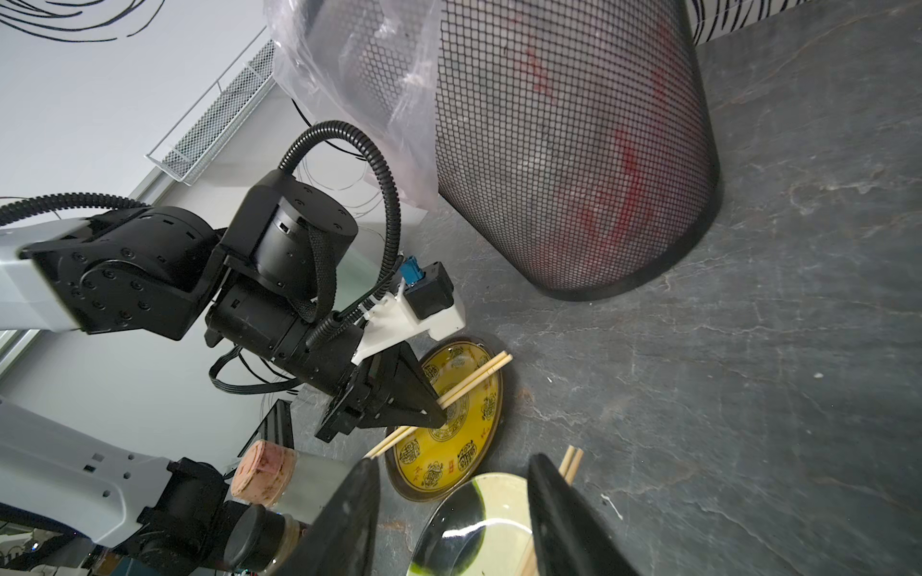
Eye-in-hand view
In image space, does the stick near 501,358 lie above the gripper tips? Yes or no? yes
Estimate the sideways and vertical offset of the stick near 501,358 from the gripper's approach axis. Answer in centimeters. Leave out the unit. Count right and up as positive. [4.1, -9.1]
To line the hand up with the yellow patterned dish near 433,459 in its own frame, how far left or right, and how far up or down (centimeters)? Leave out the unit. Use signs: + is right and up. [-1.8, -17.8]
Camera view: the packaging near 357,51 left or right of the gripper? left
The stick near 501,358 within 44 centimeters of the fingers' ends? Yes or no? yes
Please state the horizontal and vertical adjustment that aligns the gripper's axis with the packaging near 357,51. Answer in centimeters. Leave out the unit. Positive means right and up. [-4.8, 11.4]
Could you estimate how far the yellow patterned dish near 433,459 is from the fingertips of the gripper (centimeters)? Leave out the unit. 22.5
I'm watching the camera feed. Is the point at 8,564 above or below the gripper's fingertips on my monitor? below
